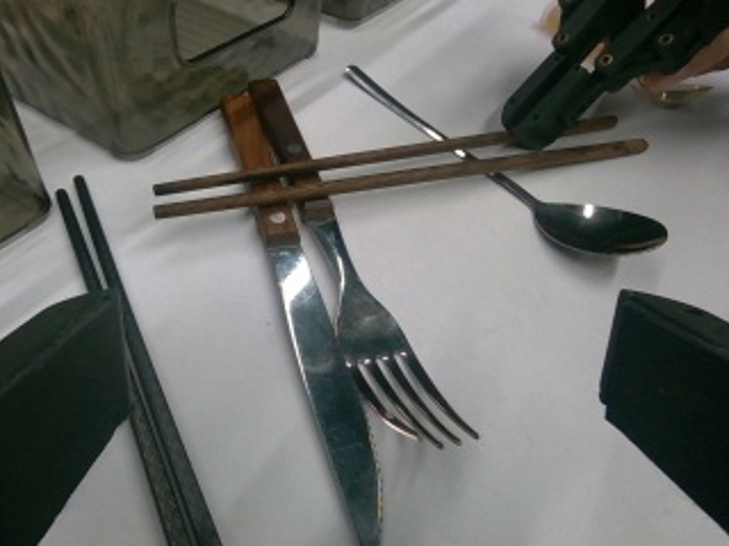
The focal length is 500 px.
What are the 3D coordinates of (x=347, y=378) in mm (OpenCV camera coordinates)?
(-6, 33, 153)

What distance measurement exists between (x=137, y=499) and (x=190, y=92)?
169mm

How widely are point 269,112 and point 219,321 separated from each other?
11.3cm

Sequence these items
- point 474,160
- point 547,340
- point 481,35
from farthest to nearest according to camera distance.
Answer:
point 481,35, point 474,160, point 547,340

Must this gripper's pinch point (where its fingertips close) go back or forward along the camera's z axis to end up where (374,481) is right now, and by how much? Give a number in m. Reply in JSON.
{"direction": "forward", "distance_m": 0.021}

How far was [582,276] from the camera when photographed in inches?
8.19

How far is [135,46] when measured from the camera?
0.586ft

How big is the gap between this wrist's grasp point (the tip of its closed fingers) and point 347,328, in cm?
5.4

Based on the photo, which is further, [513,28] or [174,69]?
[513,28]

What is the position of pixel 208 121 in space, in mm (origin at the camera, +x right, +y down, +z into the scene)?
(-76, -73, 233)

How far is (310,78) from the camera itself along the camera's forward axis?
27.6cm

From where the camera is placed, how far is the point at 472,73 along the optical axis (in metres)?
0.309

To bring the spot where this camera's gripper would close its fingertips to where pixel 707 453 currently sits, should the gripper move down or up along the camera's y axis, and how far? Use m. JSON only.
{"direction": "down", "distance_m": 0.018}

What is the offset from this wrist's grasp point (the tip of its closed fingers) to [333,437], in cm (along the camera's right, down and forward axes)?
(-0.8, 4.0, 2.7)

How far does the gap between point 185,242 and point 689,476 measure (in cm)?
16.3

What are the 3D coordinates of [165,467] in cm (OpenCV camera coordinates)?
(-5.5, 5.3, 13.1)

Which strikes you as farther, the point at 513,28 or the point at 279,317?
the point at 513,28

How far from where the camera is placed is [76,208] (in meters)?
0.186

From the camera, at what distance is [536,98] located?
0.246 metres

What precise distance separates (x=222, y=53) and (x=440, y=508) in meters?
0.205

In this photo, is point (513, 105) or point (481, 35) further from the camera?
point (481, 35)

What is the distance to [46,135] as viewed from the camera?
0.688 ft

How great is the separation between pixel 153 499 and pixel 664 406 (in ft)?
0.386

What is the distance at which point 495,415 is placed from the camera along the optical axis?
160 millimetres

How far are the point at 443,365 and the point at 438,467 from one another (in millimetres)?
35

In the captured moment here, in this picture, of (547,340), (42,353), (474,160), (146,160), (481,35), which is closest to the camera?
(42,353)

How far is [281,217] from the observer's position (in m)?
0.188
